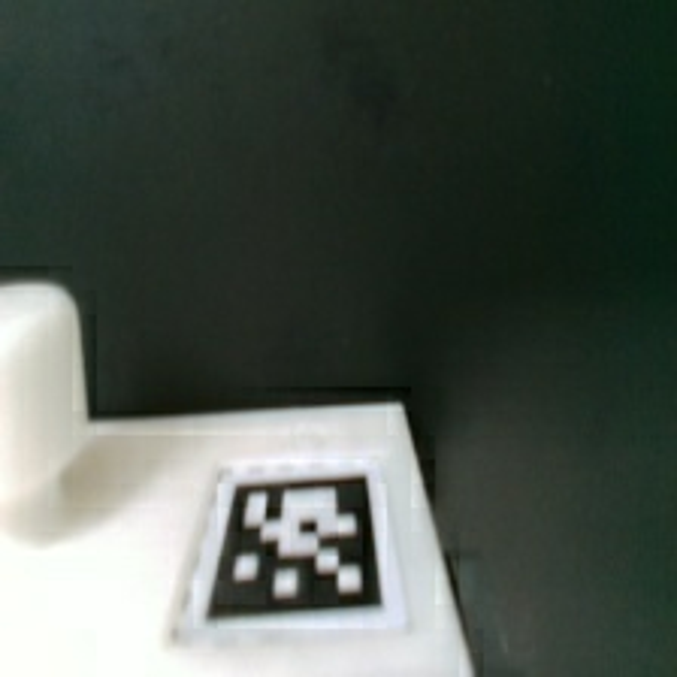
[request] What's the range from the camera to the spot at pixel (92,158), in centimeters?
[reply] Seen from the camera, the spot at pixel (92,158) lies at a depth of 8.2 cm.
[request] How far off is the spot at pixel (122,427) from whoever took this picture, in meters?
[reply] Along the camera's viewing axis, the spot at pixel (122,427) is 0.087 m out.
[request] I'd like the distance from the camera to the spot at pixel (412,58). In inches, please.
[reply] In camera coordinates, the spot at pixel (412,58) has a depth of 3.3 in.
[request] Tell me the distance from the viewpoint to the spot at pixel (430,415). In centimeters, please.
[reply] The distance between the lens and the spot at pixel (430,415) is 9.3 cm.
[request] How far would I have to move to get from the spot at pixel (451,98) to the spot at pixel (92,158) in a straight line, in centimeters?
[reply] Going straight from the spot at pixel (451,98) to the spot at pixel (92,158) covers 6.2 cm.
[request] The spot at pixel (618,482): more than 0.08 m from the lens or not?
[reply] Yes
